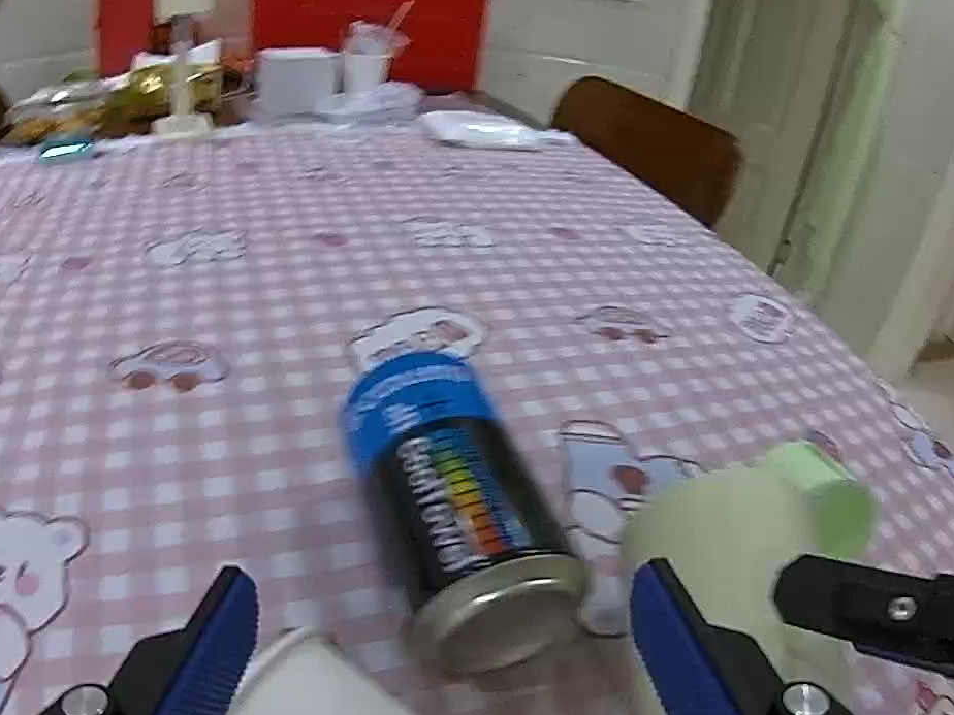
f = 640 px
The span of the blue-and-black can along its longest direction is 125 millimetres.
The blue-and-black can is at a depth of 183 millimetres.
Side to side, the width of the blue-and-black can is about 56 millimetres.
